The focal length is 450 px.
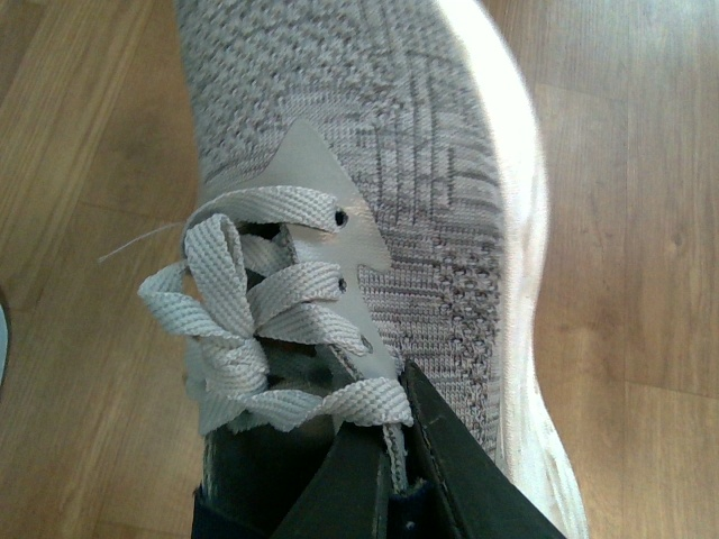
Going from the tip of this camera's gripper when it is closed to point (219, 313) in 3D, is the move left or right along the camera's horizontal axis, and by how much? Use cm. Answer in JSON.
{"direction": "left", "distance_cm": 3.4}

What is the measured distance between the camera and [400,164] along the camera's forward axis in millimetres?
100

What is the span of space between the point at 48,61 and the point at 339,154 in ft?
1.653

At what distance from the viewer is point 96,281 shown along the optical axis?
39.4 centimetres

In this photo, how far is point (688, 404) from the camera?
1.370 feet

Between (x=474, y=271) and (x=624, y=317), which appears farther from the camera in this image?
(x=624, y=317)

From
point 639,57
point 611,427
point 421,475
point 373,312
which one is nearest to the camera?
point 421,475

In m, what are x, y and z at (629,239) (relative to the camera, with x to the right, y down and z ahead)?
(0.275, -0.036, 0.453)

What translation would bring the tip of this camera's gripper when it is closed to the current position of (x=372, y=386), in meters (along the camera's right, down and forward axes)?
(-0.006, -0.003, -0.024)

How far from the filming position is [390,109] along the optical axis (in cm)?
10.1

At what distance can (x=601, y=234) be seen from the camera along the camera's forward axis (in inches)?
17.76

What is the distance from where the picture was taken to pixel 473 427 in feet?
0.343

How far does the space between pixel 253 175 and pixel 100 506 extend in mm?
364

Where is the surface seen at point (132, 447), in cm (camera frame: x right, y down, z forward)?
(-18.5, 14.0, 36.0)

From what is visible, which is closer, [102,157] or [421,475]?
[421,475]

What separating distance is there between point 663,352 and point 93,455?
51.6 centimetres

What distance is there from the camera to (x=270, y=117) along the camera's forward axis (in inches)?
4.08

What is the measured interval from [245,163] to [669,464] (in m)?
0.472

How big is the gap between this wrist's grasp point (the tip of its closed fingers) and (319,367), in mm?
23

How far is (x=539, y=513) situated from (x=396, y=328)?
4.7 centimetres

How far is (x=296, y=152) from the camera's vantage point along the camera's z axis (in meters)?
0.100

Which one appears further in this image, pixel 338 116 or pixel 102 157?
pixel 102 157

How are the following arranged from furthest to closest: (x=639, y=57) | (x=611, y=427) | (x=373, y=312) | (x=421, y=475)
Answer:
(x=639, y=57) → (x=611, y=427) → (x=373, y=312) → (x=421, y=475)

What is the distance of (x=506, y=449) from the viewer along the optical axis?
11.0 centimetres

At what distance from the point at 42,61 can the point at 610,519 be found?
2.268ft

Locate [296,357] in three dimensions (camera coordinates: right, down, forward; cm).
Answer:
(-1.2, 1.6, 8.6)

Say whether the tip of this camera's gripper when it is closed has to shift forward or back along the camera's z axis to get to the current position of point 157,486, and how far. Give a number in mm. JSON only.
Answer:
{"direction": "forward", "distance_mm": 253}
